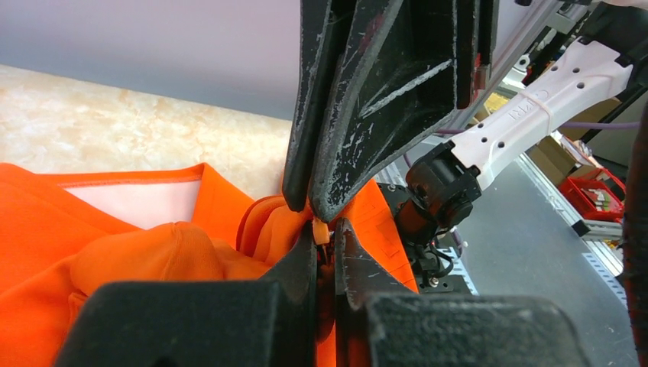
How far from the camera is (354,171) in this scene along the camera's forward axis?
11.7 cm

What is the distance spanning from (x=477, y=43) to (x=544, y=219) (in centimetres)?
71.7

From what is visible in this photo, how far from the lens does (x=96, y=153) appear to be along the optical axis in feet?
1.31

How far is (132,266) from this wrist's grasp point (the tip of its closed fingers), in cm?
16.6

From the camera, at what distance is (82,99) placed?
453mm

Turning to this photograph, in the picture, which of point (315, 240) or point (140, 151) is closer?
point (315, 240)

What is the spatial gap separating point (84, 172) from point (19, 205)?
92 millimetres

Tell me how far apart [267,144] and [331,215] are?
1.451ft

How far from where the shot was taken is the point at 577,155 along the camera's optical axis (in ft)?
8.37

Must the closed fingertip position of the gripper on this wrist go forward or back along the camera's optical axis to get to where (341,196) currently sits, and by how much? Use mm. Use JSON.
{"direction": "back", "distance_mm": 36}

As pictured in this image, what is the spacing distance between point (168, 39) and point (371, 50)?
1.775ft

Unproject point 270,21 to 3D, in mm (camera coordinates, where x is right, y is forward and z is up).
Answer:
(-98, 543, 267)

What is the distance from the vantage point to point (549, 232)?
26.58 inches

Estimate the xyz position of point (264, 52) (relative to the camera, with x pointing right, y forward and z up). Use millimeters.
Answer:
(-114, 578, 230)

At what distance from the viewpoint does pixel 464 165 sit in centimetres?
39.8

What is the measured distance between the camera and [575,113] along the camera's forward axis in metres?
0.38

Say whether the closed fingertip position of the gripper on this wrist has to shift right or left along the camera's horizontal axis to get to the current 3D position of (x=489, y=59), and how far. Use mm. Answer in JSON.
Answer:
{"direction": "right", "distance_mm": 66}

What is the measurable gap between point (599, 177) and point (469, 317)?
10.863 ft

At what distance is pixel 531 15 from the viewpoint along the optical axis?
639 mm

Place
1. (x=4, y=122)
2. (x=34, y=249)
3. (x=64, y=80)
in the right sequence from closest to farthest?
(x=34, y=249) → (x=4, y=122) → (x=64, y=80)

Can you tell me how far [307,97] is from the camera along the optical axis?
110mm

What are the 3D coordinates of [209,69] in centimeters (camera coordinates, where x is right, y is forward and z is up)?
(-21.0, 57.7, 20.1)

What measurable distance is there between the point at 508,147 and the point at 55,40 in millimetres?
657

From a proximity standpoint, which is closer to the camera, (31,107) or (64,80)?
(31,107)

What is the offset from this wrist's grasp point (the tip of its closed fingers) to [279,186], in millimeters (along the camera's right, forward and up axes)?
(-73, 331, 14)

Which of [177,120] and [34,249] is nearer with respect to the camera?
[34,249]

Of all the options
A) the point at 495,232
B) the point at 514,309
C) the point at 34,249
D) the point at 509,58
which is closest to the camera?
the point at 514,309
